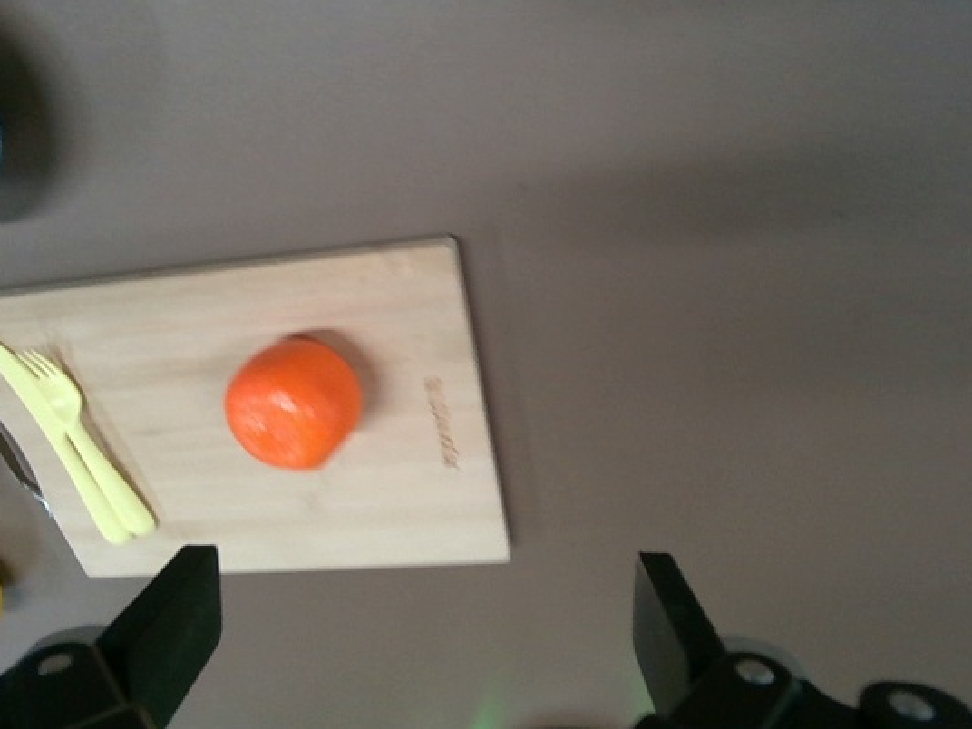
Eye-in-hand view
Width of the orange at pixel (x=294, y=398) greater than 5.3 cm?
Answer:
Yes.
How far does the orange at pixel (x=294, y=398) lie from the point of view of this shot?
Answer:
37.2 cm.
